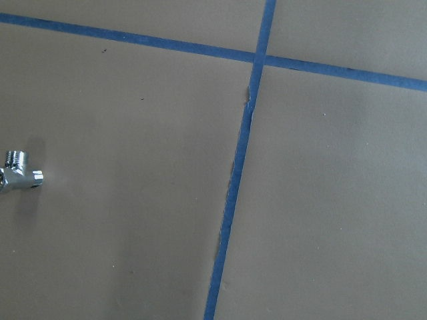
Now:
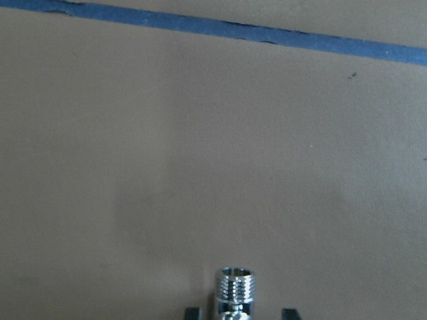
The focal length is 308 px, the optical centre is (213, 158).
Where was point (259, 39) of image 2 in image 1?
[54, 29]
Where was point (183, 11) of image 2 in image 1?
[13, 13]
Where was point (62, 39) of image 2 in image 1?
out of view
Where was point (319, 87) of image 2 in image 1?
[85, 57]
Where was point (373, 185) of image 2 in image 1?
[113, 113]
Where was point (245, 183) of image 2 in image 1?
[43, 111]
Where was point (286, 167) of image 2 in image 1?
[66, 102]
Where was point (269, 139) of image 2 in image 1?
[57, 86]
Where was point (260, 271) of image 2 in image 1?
[50, 160]
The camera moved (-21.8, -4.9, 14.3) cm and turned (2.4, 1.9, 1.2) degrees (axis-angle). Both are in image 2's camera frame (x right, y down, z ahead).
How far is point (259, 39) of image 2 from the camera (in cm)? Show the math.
Same point in image 1: (54, 29)
Lens distortion: small
Without the rotation = (54, 29) rotated by (-2.4, -1.9, -1.2) degrees = (41, 45)
Parallax in x = 41 - 259 = -218 px
Pixels from centre = 41 - 213 = -172 px
Depth = (focal length * move right - pixels from centre * move ahead) / parallax = (308 * (-21.8) - (-172) * 14.3) / (-218) = (-6714.4 - (-2459.6)) / (-218) = -4254.8 / (-218) = 19.5 cm
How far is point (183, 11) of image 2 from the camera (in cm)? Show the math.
Same point in image 1: (13, 13)
Lens distortion: small
Without the rotation = (13, 13) rotated by (-2.4, -1.9, -1.2) degrees = (-1, 30)
Parallax in x = -1 - 183 = -184 px
Pixels from centre = -1 - 213 = -214 px
Depth = (focal length * move right - pixels from centre * move ahead) / parallax = (308 * (-21.8) - (-214) * 14.3) / (-184) = (-6714.4 - (-3060.2)) / (-184) = -3654.2 / (-184) = 19.9 cm
